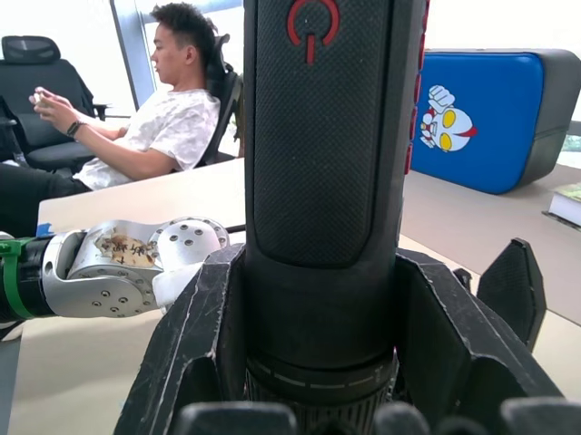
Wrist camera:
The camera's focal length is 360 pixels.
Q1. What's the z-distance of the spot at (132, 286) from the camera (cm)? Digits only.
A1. 22.8

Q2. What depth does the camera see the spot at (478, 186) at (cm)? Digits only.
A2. 53.8

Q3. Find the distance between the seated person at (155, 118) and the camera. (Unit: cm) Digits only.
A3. 124.0

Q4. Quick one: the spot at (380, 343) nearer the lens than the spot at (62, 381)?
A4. yes

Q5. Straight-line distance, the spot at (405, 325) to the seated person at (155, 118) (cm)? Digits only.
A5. 131.7

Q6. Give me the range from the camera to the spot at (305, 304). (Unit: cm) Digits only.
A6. 7.2

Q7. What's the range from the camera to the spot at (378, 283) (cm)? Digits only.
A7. 7.3

